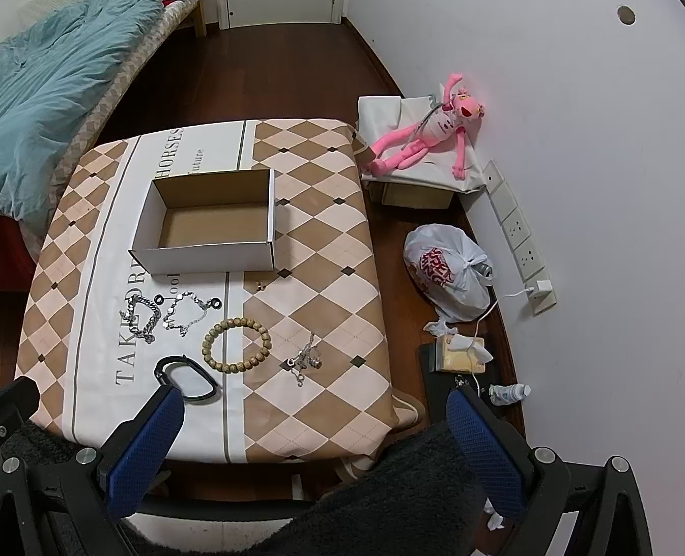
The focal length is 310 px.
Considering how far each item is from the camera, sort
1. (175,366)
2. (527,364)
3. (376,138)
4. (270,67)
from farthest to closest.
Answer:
(270,67) → (376,138) → (527,364) → (175,366)

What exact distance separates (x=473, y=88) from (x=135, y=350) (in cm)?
107.2

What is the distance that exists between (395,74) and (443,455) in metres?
1.600

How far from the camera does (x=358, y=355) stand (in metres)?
0.373

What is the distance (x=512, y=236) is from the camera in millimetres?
768

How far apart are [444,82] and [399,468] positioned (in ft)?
3.825

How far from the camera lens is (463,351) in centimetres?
75.9

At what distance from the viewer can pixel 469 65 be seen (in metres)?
0.770

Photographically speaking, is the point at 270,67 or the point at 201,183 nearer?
the point at 201,183

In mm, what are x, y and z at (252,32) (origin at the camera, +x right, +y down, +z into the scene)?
(-600, -1825, 1712)

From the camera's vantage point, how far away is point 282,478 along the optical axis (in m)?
0.646

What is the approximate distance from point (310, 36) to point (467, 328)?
83.29 inches

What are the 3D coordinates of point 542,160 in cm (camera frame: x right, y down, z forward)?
(48.6, -28.8, 60.6)

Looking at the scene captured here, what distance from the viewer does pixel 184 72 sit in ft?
4.540

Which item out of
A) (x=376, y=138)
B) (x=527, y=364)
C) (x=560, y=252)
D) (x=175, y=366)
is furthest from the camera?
(x=376, y=138)

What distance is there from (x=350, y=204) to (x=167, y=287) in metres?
0.293

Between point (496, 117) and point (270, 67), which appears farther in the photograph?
point (270, 67)

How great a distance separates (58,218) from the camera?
396 mm

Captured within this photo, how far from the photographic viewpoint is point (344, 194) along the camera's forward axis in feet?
1.577

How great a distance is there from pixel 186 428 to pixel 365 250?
1.087 ft

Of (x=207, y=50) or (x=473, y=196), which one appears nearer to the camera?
(x=473, y=196)

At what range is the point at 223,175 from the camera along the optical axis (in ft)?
1.295

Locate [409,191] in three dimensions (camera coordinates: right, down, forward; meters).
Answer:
(0.206, -0.262, 0.915)
